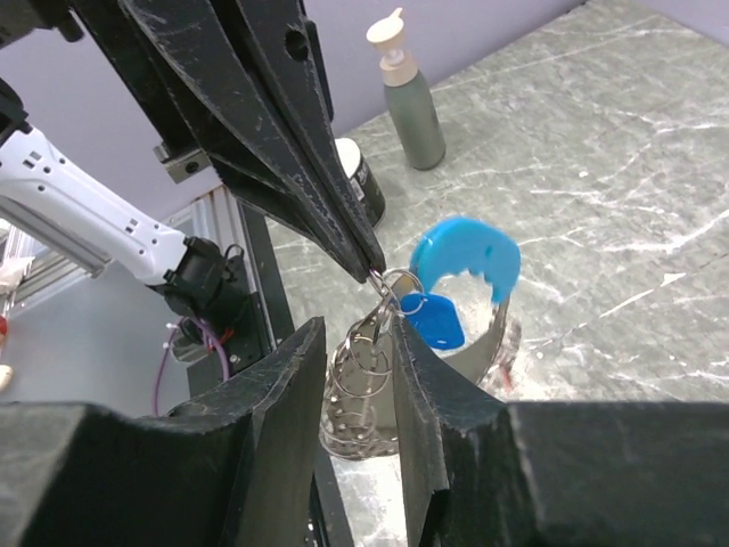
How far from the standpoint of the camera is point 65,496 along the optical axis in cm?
3.1

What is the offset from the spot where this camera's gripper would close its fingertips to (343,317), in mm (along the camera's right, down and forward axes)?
(-33, 42, 442)

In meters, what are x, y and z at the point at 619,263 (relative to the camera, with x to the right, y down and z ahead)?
(0.278, -0.008, 0.502)

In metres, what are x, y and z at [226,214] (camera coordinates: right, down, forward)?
(-0.261, -0.100, 0.795)

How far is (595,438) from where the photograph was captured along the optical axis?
32mm

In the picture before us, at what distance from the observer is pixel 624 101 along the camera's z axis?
623 millimetres

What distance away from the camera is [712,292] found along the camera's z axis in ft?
1.484

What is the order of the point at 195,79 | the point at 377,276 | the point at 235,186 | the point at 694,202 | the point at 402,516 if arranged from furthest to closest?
the point at 694,202 > the point at 402,516 > the point at 235,186 > the point at 377,276 > the point at 195,79

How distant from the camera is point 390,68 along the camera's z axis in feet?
1.874

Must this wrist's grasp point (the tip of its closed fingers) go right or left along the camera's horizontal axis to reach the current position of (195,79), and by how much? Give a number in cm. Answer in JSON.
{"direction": "left", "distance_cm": 4.7}

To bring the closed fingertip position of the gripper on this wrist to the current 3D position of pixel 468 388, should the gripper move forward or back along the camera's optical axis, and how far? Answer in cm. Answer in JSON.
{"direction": "back", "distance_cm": 6.1}

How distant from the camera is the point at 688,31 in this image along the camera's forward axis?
0.653 m

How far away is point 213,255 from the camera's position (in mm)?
560

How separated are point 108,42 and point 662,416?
0.169m

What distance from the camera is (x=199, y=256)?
0.545 metres

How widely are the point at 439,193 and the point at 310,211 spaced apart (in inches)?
20.31

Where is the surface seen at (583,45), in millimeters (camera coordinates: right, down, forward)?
(340, -365, 715)

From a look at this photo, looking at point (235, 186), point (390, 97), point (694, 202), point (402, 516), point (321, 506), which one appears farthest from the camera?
point (390, 97)

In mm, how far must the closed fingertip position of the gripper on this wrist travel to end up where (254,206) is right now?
76

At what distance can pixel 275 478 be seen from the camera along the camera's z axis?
77mm

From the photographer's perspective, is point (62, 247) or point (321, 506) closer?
point (321, 506)

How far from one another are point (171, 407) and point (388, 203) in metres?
0.419

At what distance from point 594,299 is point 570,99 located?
337 millimetres

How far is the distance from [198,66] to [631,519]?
0.144m

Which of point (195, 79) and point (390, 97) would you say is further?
point (390, 97)

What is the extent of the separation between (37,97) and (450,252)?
729 millimetres

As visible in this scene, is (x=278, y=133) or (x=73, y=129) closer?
(x=278, y=133)
